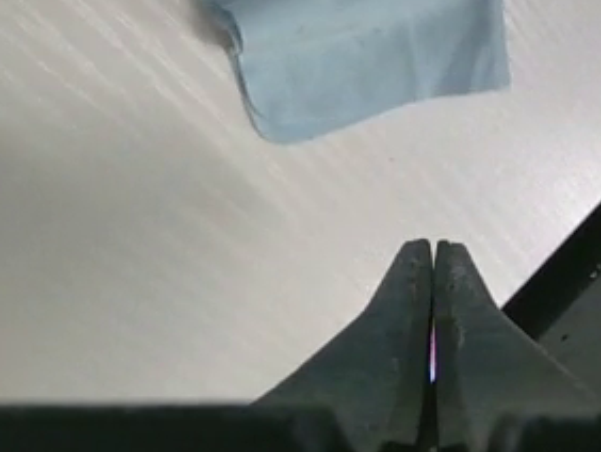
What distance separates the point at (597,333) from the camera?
25.3 centimetres.
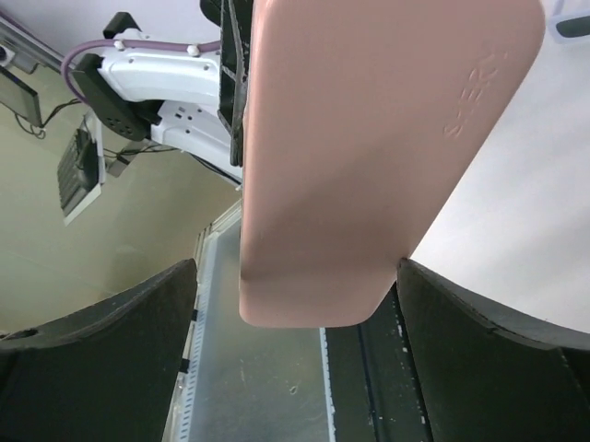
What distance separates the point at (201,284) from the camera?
94.7 centimetres.
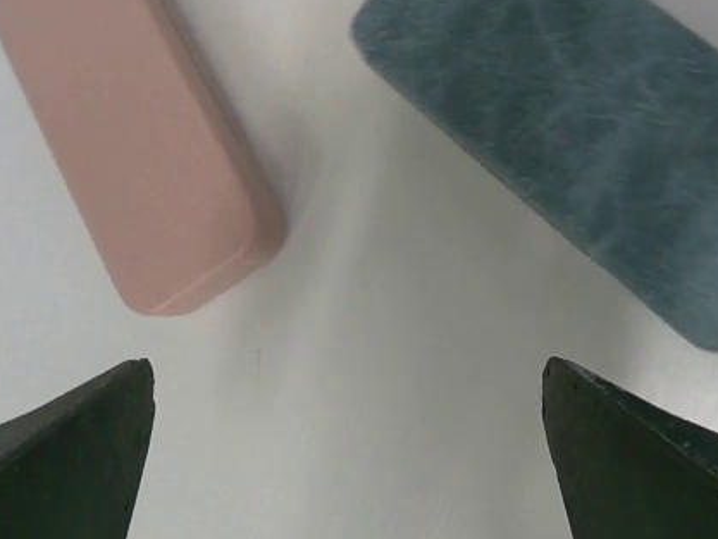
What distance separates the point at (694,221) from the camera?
19.2 centimetres.
